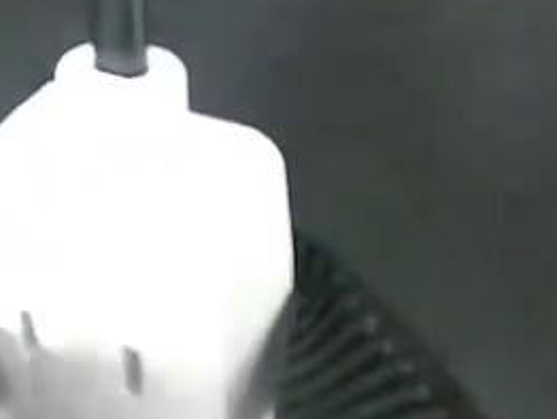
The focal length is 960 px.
Judging by eye, pixel 381,256 is 16.2 centimeters from the camera.
Judging by eye, pixel 398,32 is 14.3 centimeters from the camera.
Judging by eye, pixel 345,222 is 15.8 centimeters from the camera.
Judging by eye, pixel 203,37 is 14.0 centimeters from the camera.
Judging by eye, pixel 517,45 is 14.6 centimeters from the camera.
Judging by eye, pixel 209,358 is 10.5 centimeters from the camera.
